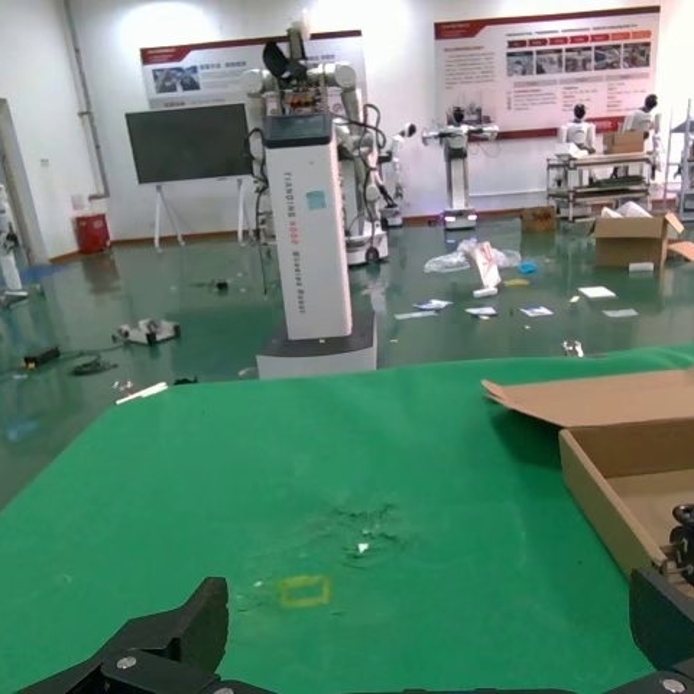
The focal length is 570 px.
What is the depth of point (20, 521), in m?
0.540
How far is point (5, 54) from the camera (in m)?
5.502
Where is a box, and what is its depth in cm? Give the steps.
Location: (616, 143)
Edges: (603, 144), (643, 141)
Apparent span = sqrt((643 - 603)**2 + (144 - 141)**2) = 40 px
True span ~ 40.1 cm
Depth = focal length * true span / apparent span = 570 * 40.1 / 40 = 571.4 cm
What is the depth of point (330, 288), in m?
2.449
